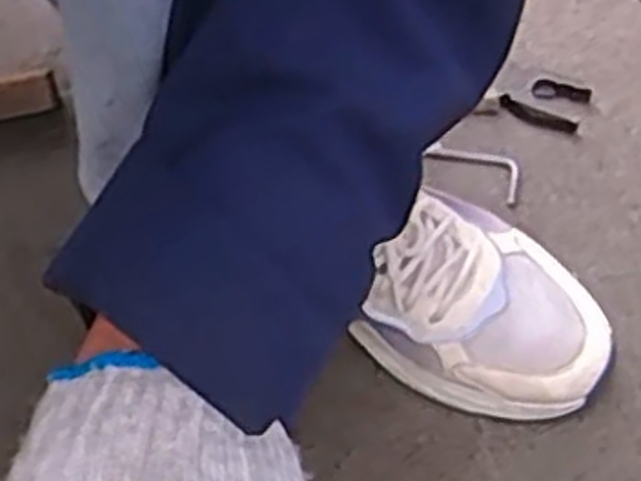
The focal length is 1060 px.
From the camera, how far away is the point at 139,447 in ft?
0.824

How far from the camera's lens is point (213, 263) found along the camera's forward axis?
286 millimetres

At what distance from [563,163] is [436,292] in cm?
16.7

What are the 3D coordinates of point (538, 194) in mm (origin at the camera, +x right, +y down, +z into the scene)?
(133, -28, 640)

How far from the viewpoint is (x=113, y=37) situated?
0.311 metres

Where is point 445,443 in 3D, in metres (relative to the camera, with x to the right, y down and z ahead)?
(0.068, 0.109, 0.571)

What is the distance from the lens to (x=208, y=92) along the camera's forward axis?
0.285 m

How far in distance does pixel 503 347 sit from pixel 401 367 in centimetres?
5.7

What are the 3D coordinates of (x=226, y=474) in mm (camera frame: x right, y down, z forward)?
(-21, 54, 252)

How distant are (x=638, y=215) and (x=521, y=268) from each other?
111 millimetres

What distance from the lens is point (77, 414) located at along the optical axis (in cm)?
25.9

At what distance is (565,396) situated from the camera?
544 mm

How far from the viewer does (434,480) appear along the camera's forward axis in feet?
1.838

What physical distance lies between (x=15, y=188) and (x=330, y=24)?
0.422 meters

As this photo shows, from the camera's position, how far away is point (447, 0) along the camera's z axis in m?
0.303

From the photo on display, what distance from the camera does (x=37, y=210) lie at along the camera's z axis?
2.128 ft

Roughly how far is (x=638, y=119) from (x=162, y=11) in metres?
0.435
